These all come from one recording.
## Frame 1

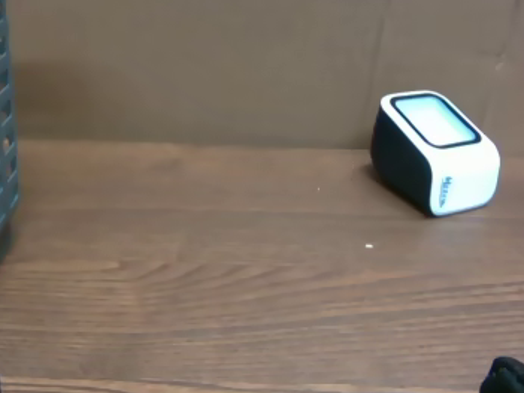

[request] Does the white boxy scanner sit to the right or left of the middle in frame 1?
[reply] right
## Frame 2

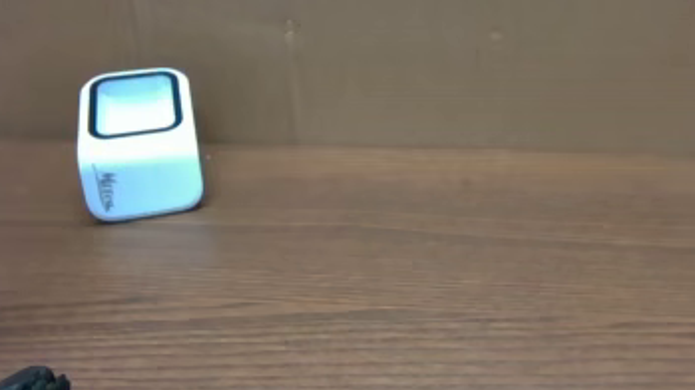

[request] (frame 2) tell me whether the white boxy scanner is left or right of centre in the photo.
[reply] left
